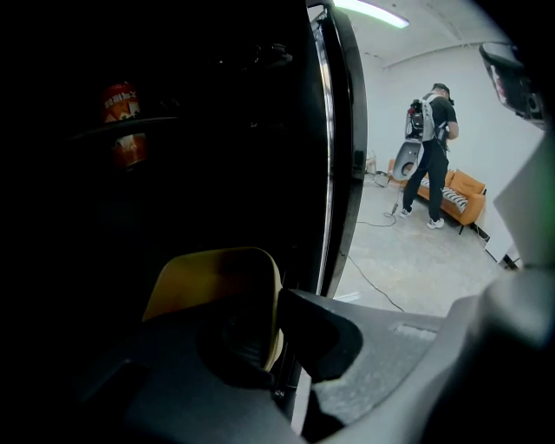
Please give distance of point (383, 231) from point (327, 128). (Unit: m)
around 1.450 m
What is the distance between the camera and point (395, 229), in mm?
around 1127 mm
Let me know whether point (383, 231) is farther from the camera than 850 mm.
yes
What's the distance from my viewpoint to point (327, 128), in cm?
around 13.5 cm
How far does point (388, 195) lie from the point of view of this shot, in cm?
around 177.1 cm
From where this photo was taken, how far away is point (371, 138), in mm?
around 2426 mm
